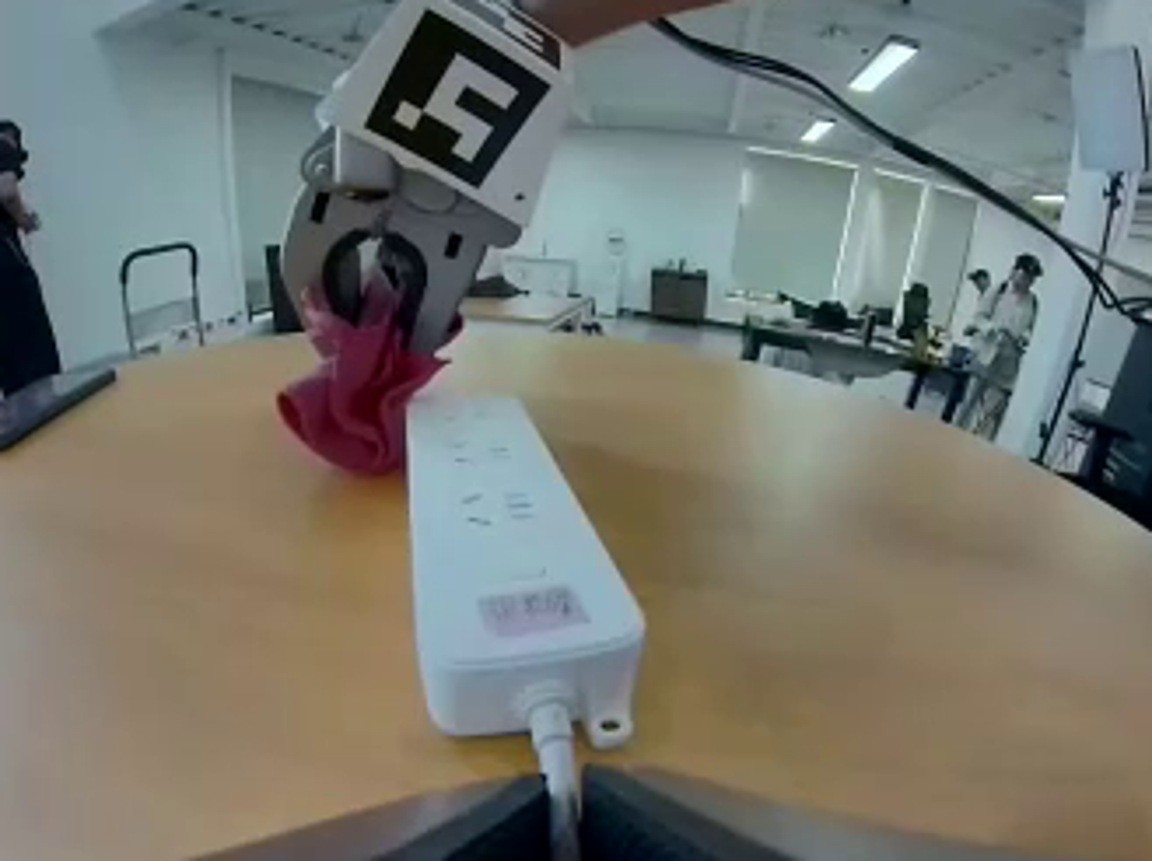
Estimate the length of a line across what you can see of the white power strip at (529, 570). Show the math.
Actual span ~ 5.9 cm
Edges: (411, 570), (618, 570)
Span in pixels = 618 - 411 = 207 px
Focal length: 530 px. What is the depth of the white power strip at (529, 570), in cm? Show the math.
Depth = focal length * actual span / span in pixels = 530 * 5.9 / 207 = 15.1 cm
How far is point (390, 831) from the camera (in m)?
0.07
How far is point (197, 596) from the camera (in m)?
0.16
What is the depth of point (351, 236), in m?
0.22
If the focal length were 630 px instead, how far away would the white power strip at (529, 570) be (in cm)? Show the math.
Depth = focal length * actual span / span in pixels = 630 * 5.9 / 207 = 18.0 cm
